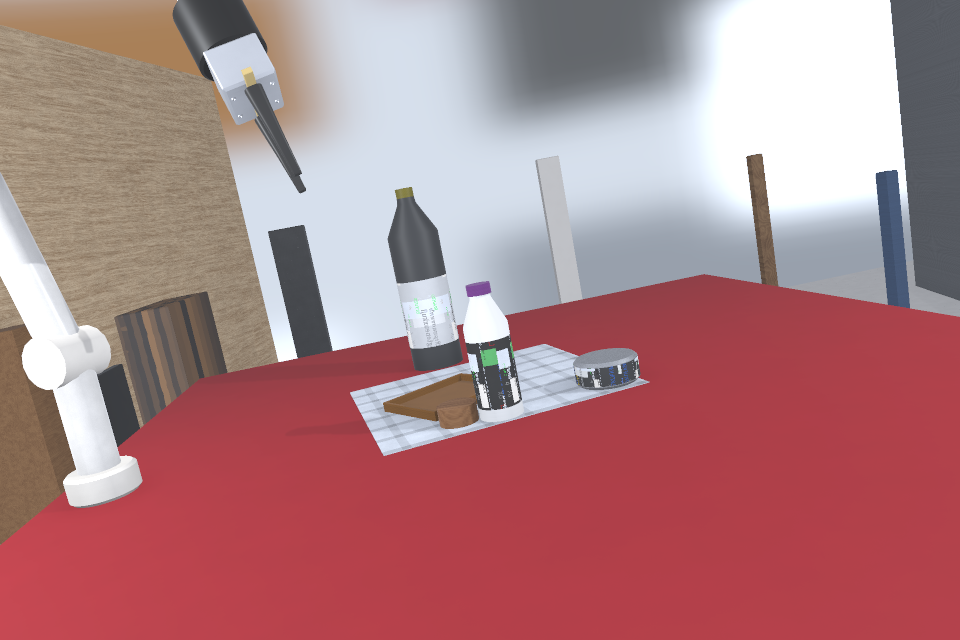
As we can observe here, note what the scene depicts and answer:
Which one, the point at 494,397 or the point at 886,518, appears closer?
the point at 886,518

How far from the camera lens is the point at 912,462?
0.560 metres

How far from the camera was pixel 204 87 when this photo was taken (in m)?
5.530

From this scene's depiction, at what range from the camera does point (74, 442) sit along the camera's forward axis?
0.837 metres

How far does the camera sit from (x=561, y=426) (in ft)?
2.633

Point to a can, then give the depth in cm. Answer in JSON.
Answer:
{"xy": [606, 369], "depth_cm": 89.9}

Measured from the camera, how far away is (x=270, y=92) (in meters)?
0.733

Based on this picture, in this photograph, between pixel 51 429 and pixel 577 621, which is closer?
pixel 577 621

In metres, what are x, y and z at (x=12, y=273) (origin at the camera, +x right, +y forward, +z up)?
(-0.535, 0.811, 0.053)

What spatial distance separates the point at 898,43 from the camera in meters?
4.715

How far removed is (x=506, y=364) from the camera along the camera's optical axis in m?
0.855

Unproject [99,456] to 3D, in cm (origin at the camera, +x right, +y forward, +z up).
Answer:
(-45.3, 84.5, -16.3)

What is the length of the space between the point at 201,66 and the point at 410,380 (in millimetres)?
596

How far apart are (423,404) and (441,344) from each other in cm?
23.2

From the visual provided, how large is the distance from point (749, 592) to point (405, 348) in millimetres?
1086

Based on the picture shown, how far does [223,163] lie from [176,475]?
17.134 feet

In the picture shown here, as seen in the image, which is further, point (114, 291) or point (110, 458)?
point (114, 291)

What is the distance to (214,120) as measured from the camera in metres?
5.600
